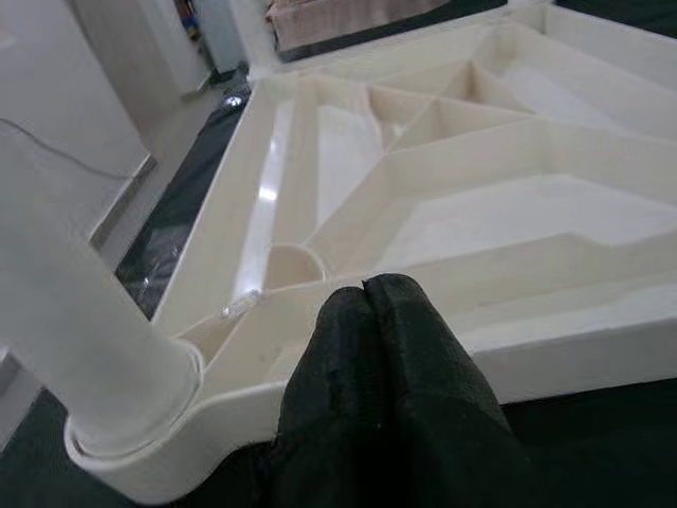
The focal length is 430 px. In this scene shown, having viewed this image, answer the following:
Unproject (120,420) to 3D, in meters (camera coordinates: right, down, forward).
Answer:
(-0.065, 0.049, 0.126)

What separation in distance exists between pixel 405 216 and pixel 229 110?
14.68 inches

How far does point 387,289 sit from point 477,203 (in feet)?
0.532

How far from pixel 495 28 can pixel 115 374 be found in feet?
1.277

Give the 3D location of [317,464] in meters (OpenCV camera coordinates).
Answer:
(-0.003, 0.030, 0.061)

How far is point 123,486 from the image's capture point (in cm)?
13.1

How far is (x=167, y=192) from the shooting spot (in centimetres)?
38.6

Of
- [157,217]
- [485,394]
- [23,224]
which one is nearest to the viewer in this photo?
[485,394]

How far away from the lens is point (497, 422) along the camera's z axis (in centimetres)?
6.0

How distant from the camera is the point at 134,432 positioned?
0.417ft

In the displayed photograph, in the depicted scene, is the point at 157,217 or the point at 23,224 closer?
the point at 23,224

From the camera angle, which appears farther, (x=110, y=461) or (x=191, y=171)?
(x=191, y=171)

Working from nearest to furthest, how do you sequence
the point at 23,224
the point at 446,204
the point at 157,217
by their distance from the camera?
the point at 23,224 → the point at 446,204 → the point at 157,217

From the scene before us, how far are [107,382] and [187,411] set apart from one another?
0.081 feet

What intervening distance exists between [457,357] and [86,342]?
101 millimetres

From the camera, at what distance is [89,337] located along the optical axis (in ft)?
0.385

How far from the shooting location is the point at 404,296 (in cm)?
8.2

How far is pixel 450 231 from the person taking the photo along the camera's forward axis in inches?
8.58

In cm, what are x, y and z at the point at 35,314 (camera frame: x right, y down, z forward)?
(-7.9, 1.6, 11.0)

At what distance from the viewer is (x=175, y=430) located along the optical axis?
0.128 meters

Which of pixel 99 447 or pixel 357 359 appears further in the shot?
pixel 99 447

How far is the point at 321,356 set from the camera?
69 mm
